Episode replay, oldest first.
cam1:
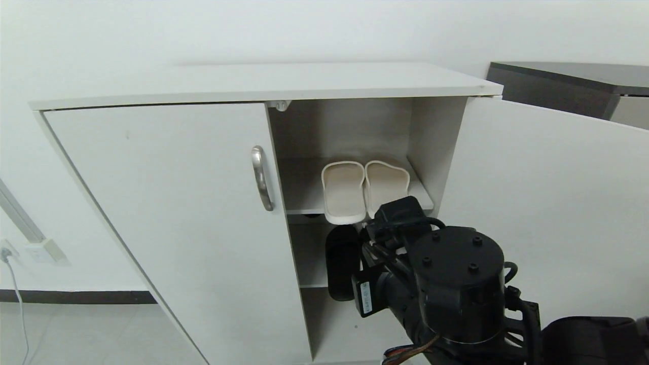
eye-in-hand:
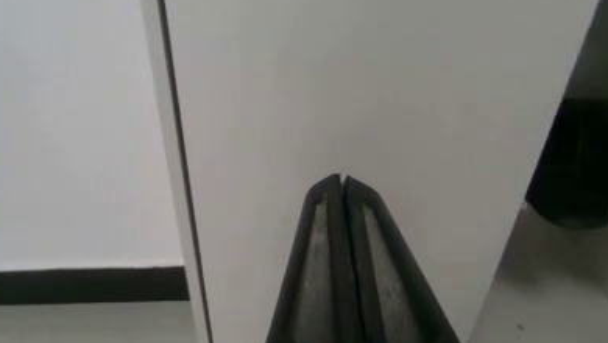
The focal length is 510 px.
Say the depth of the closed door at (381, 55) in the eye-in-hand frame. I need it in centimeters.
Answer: About 25.1 cm.
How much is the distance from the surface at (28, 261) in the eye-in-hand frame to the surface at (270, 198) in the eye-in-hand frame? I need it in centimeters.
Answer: About 47.1 cm.
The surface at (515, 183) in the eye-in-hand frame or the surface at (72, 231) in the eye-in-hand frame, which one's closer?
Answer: The surface at (515, 183) in the eye-in-hand frame.
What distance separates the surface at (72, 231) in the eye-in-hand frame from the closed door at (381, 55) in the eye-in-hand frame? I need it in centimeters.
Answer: About 48.9 cm.
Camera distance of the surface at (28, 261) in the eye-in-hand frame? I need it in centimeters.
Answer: About 62.4 cm.
